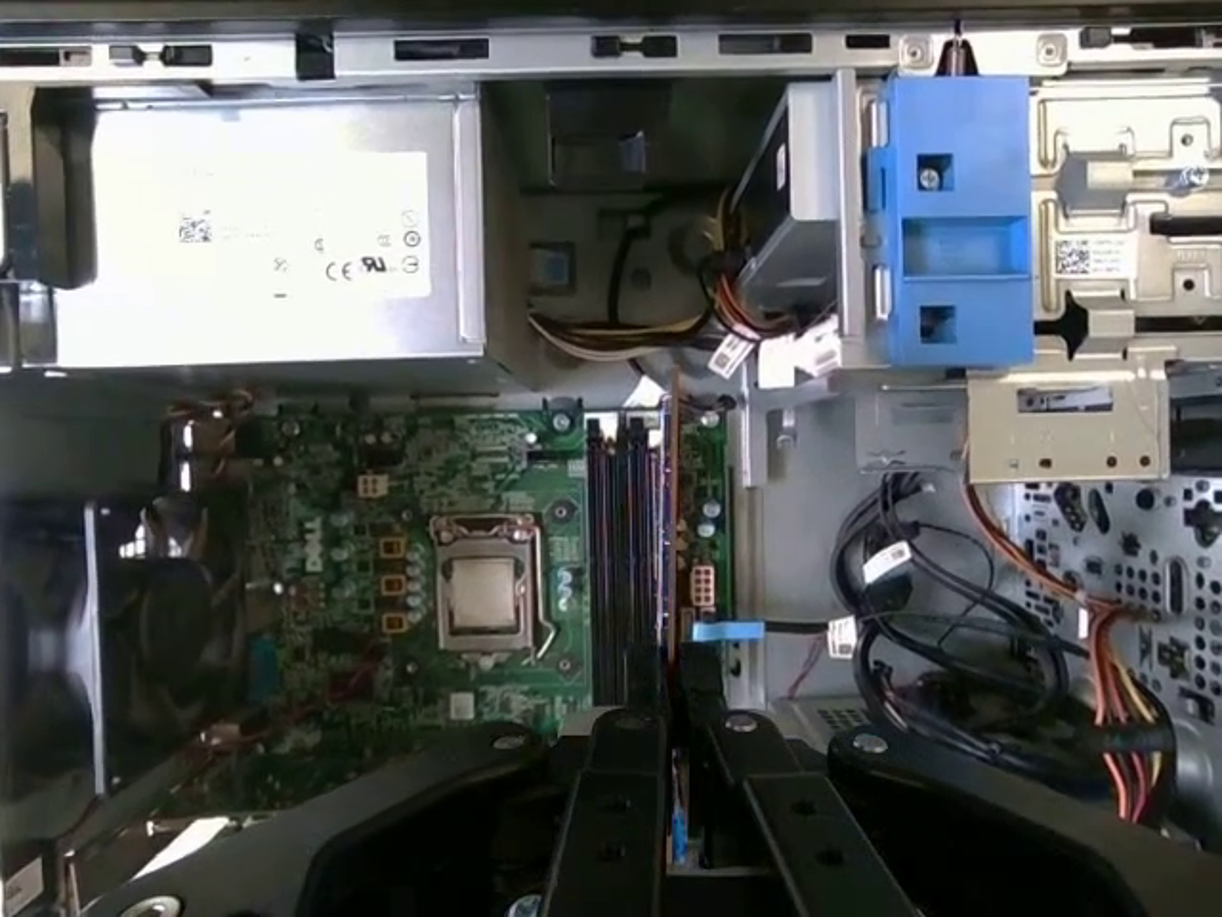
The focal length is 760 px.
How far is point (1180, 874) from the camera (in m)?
0.076
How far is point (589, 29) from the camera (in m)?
0.212
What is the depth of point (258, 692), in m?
0.362
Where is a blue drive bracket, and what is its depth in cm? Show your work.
Location: (948, 182)
Opposite edges: (945, 77), (952, 365)
Span in the image = sqrt((952 - 945)**2 + (365 - 77)**2) = 288 px
True span ~ 8.1 cm
Depth = focal length * true span / span in the image = 760 * 8.1 / 288 = 21.4 cm
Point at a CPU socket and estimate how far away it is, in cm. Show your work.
Location: (489, 554)
Opposite edges: (484, 514), (496, 651)
Span in the image = sqrt((496 - 484)**2 + (651 - 514)**2) = 138 px
True span ~ 6.6 cm
Depth = focal length * true span / span in the image = 760 * 6.6 / 138 = 36.3 cm
